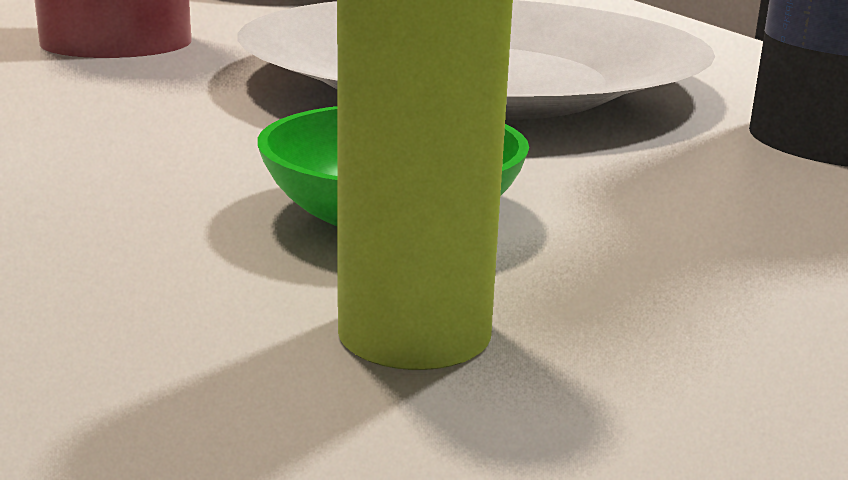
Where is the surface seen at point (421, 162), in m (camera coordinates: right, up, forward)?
(-0.001, 0.016, 0.207)

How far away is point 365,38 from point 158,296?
0.095m

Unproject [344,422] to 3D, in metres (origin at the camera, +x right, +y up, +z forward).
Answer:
(-0.016, -0.037, 0.206)

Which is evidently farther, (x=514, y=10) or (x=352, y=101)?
(x=514, y=10)

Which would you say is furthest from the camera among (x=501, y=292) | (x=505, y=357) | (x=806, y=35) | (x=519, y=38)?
(x=519, y=38)

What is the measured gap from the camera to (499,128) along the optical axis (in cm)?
21.5

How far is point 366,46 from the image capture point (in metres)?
0.202

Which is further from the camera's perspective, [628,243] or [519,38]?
[519,38]

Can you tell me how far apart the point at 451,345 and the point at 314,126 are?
12.6 cm

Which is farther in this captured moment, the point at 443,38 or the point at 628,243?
the point at 628,243

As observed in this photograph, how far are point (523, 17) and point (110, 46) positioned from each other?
0.214 meters

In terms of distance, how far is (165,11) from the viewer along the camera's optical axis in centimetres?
50.3

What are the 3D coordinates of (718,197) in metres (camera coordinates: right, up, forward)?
(0.098, 0.014, 0.338)

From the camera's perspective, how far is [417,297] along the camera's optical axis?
0.718 feet

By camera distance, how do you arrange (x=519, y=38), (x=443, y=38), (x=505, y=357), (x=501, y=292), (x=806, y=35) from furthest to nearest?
(x=519, y=38), (x=806, y=35), (x=501, y=292), (x=505, y=357), (x=443, y=38)

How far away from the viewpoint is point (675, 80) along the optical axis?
0.397 meters

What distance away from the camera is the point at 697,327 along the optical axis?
250 millimetres

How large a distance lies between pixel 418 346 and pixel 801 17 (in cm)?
22.6

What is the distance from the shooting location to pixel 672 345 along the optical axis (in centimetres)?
24.1

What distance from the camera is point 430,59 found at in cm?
19.9

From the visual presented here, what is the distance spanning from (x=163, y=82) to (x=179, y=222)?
0.562 ft

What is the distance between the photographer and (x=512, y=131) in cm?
31.6

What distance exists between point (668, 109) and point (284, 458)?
0.295 m
